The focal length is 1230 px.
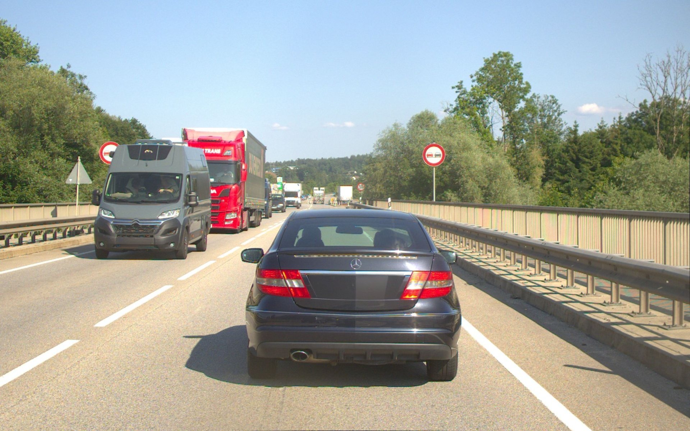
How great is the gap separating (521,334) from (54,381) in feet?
18.1

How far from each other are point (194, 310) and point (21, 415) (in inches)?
293

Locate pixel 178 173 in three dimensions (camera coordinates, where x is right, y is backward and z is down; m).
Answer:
(-3.89, -29.19, -0.88)

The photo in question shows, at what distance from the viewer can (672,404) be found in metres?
9.03

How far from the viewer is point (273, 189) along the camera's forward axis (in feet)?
199

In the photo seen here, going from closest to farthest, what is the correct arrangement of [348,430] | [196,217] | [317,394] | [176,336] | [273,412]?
[348,430], [273,412], [317,394], [176,336], [196,217]

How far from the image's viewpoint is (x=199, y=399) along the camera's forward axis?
9050 mm

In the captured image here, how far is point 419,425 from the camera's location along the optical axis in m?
8.22

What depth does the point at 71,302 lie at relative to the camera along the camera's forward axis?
55.2 ft

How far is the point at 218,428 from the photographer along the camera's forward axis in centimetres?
798

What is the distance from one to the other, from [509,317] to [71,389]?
7.08 metres

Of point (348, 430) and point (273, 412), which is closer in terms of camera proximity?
point (348, 430)

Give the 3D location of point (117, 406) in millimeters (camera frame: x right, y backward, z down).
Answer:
(-1610, -8791, 1389)

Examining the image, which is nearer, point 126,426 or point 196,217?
point 126,426

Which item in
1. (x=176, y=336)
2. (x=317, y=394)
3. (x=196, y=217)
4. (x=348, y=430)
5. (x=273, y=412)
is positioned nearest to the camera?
(x=348, y=430)

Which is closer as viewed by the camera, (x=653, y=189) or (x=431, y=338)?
(x=431, y=338)

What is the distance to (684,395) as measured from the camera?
9.49m

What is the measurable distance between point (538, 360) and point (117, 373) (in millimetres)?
3811

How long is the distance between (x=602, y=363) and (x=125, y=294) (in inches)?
350

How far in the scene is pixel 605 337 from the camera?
12.7 metres

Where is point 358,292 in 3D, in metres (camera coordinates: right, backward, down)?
(0.11, -8.77, 0.58)

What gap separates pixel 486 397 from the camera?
9260mm

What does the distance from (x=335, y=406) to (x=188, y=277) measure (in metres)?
13.0
